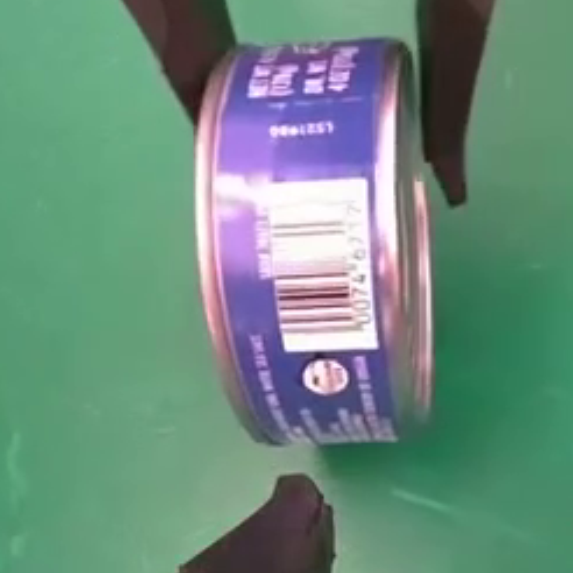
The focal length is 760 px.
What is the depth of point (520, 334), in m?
0.199
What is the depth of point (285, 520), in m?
0.088
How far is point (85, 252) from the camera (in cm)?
23.2
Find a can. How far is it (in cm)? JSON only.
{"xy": [310, 187], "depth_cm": 12.2}
